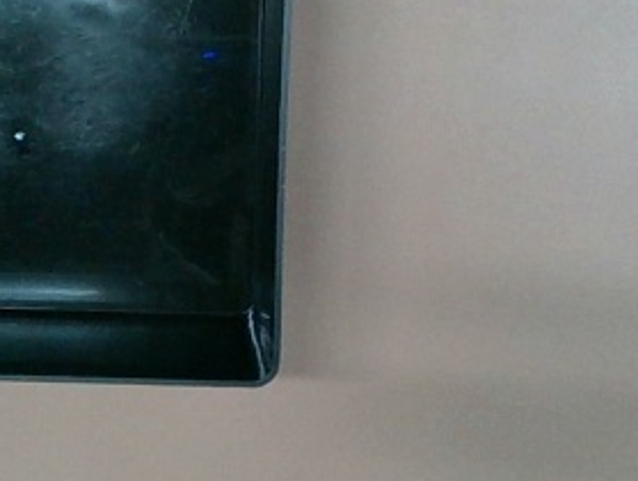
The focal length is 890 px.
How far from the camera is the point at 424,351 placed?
0.591 metres

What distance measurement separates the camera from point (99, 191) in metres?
0.548

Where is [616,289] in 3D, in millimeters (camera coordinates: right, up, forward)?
(187, -30, 595)

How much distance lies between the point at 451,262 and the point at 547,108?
11.2 cm

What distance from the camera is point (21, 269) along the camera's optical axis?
553 millimetres

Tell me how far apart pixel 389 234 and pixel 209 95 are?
14.4 cm

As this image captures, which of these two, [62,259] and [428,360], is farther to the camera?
[428,360]

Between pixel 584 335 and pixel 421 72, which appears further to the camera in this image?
pixel 584 335

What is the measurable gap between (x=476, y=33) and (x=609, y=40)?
8.1 cm

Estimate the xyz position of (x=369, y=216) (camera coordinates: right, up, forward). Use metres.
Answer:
(0.030, 0.016, 0.570)

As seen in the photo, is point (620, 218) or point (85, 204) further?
point (620, 218)

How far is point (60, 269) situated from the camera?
555mm

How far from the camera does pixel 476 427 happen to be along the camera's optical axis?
0.605 metres

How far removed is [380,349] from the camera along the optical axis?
0.588 m

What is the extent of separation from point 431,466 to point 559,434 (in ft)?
0.282

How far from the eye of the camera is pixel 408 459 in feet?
1.985

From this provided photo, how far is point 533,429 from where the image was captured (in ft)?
1.998

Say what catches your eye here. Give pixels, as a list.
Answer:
- box [266,168]
